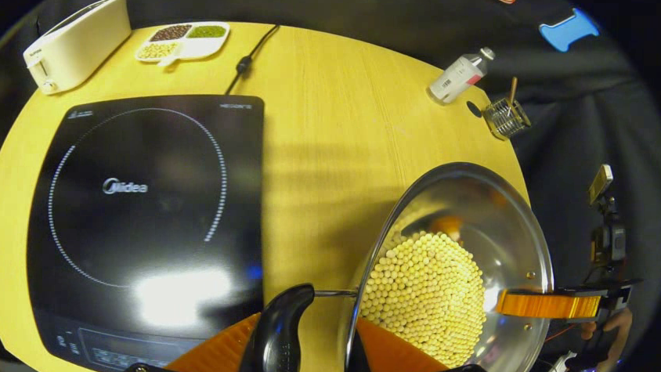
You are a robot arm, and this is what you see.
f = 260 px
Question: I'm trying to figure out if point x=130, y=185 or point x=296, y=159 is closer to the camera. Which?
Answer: Point x=130, y=185 is in front.

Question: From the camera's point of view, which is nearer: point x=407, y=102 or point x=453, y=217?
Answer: I'd say point x=453, y=217.

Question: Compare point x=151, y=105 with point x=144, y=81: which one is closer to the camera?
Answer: Point x=151, y=105 is nearer the lens.

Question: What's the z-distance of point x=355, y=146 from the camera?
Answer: Around 35.2 cm.

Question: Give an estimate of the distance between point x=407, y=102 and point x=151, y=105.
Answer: 42.1 cm

